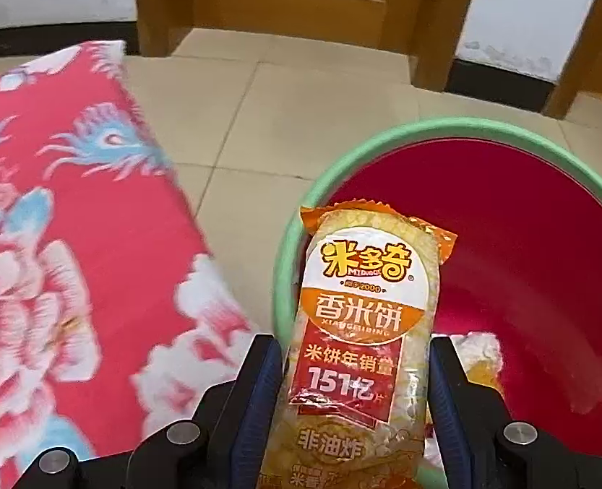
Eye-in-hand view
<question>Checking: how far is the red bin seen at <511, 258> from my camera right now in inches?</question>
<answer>From the viewpoint of this photo, the red bin seen at <511, 258> is 13.8 inches away.</answer>
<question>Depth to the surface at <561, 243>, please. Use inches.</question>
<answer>The depth at the surface at <561, 243> is 11.9 inches.</answer>
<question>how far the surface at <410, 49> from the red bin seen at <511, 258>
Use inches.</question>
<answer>A string stretched from the surface at <410, 49> to the red bin seen at <511, 258> would measure 48.5 inches.</answer>
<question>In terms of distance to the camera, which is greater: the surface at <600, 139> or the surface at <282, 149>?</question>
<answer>Comparing the surface at <600, 139> with the surface at <282, 149>, the object at greater depth is the surface at <600, 139>.</answer>
